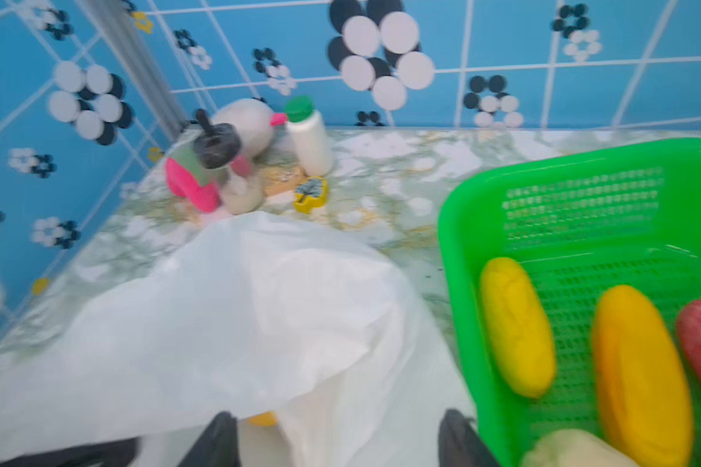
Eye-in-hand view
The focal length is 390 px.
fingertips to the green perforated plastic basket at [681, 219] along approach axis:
25.2 cm.
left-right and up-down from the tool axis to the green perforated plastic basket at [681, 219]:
Right by 31.8 cm, down by 7.6 cm.
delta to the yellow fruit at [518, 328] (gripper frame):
Right by 15.6 cm, down by 13.6 cm, forward by 18.6 cm.
